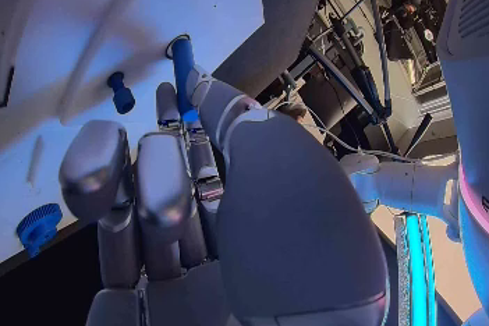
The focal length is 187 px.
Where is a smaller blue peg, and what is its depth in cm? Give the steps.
Pixel: (120, 91)
Edge pixels: (115, 72), (128, 112)
Span in pixels = sqrt((128 - 115)**2 + (112 - 72)**2) = 42 px
True span ~ 2.4 cm
Distance from the camera = focal length * true span / span in pixels = 187 * 2.4 / 42 = 10.7 cm
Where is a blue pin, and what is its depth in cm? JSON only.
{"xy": [183, 68], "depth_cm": 12.2}
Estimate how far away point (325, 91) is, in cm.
136.3
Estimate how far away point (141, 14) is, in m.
0.09
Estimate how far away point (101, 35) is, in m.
0.08
